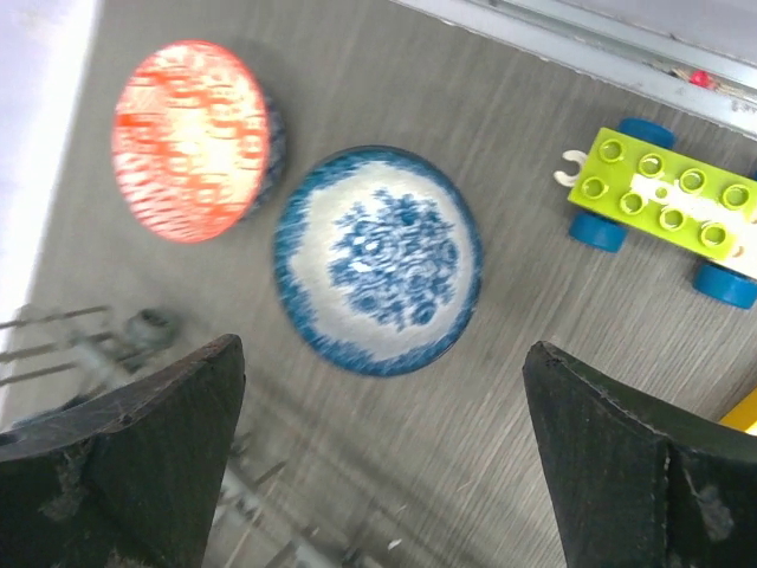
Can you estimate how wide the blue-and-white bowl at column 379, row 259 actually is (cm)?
11.7 cm

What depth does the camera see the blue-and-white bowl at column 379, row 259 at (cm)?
31.2 cm

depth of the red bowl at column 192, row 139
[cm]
35.0 cm

